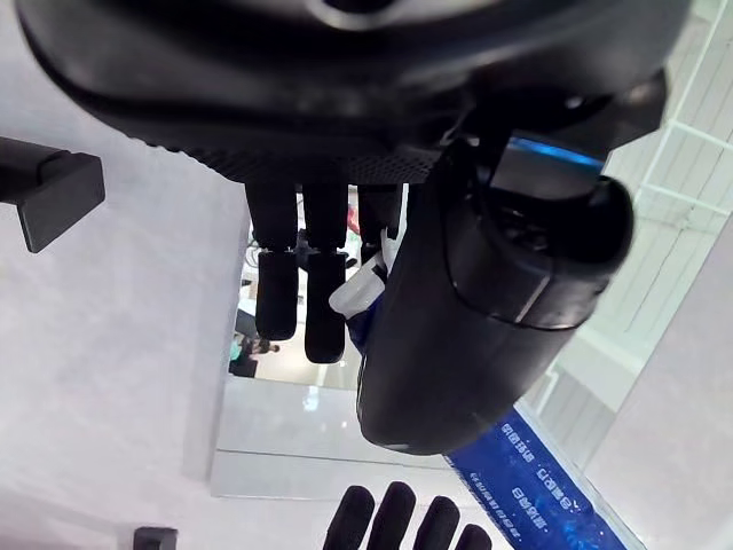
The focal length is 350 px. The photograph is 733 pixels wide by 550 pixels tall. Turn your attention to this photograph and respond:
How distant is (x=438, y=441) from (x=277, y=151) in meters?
0.069

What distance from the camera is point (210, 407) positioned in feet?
1.478

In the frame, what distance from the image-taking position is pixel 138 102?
4.8 cm

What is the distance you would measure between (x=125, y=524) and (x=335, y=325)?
621mm

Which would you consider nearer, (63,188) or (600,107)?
(600,107)

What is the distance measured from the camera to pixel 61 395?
16.59 inches

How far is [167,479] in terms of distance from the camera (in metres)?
0.488

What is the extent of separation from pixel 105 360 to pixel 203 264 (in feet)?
0.572

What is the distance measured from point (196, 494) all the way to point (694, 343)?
0.770m

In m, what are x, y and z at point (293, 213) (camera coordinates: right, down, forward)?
(-0.032, -0.027, 0.127)

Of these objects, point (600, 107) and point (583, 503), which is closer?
point (600, 107)

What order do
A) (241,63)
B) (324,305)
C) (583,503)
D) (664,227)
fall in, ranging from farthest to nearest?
(664,227)
(324,305)
(583,503)
(241,63)

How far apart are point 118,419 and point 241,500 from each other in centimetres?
20.9

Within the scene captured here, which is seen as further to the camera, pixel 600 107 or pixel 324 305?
pixel 324 305

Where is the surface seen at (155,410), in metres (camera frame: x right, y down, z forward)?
(-0.289, 0.157, 0.444)

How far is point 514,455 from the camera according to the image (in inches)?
4.29

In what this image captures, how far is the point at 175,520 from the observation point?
20.46 inches

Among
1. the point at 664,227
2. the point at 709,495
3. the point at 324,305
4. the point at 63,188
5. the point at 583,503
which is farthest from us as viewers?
the point at 709,495

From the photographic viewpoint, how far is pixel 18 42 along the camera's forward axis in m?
0.290

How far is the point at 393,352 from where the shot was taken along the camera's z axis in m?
0.069

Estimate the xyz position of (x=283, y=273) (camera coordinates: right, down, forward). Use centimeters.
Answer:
(-3.9, -0.6, 13.7)

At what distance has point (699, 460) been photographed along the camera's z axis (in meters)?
0.573

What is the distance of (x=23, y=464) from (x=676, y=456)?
978 millimetres
